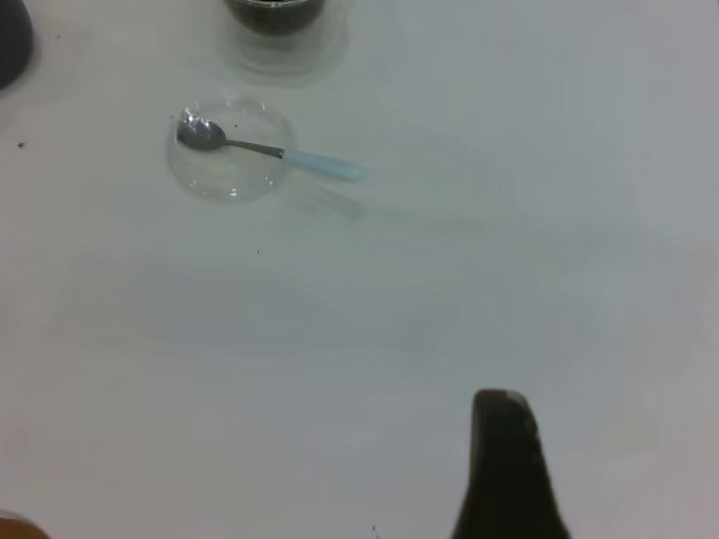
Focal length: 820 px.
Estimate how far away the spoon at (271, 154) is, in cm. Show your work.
True size ≈ 13.0 cm
Edges: (176, 126), (357, 181)
Apparent size = √((357 − 176)² + (181 − 126)²) = 189 px
Distance = focal length × true size ÷ apparent size = 820 × 13.0 ÷ 189 = 56.4 cm
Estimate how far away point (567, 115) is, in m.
0.589
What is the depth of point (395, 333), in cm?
49.6
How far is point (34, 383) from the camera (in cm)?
47.0
